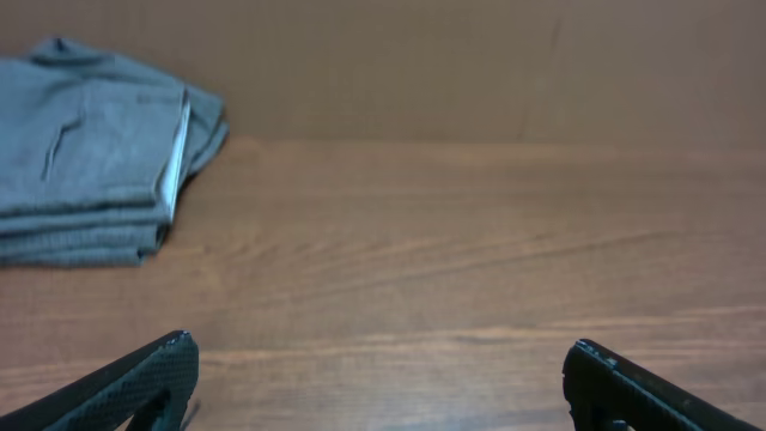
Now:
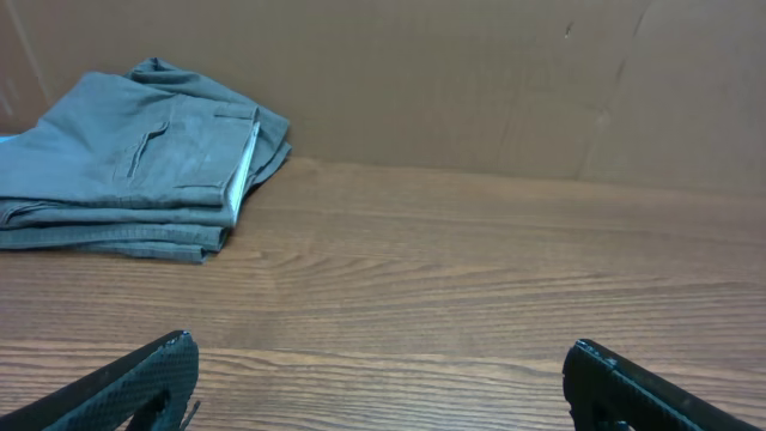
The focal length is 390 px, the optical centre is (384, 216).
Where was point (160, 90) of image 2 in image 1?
[70, 75]
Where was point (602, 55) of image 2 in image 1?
[538, 16]
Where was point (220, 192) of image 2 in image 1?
[151, 188]
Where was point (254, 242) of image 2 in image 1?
[195, 236]
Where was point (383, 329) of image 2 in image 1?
[334, 315]
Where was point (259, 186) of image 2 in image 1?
[196, 174]
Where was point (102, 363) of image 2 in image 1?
[36, 388]
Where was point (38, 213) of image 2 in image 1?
out of view
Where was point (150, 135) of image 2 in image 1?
[63, 130]
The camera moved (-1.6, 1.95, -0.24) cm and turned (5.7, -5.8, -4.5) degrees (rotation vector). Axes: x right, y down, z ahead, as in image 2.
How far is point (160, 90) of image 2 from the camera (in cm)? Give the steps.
Match in image 1: (70, 75)
Lens distortion: small
Without the rotation = (70, 75) rotated by (-5.7, 5.8, 4.5) degrees = (148, 105)
Parallax in y = 105 - 90 = 15 px
Pixels from centre = 105 - 216 = -111 px
Depth = (focal length * move down - pixels from centre * move ahead) / parallax = (390 * 1.95 - (-111) * (-0.24)) / 15 = (760.5 - 26.64) / 15 = 733.86 / 15 = 48.9 cm
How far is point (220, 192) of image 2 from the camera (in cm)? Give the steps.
Match in image 1: (151, 188)
Lens distortion: small
Without the rotation = (151, 188) rotated by (-5.7, 5.8, 4.5) degrees = (204, 212)
Parallax in y = 212 - 192 = 20 px
Pixels from centre = 212 - 216 = -4 px
Depth = (focal length * move down - pixels from centre * move ahead) / parallax = (390 * 1.95 - (-4) * (-0.24)) / 20 = (760.5 - 0.96) / 20 = 759.54 / 20 = 38.0 cm
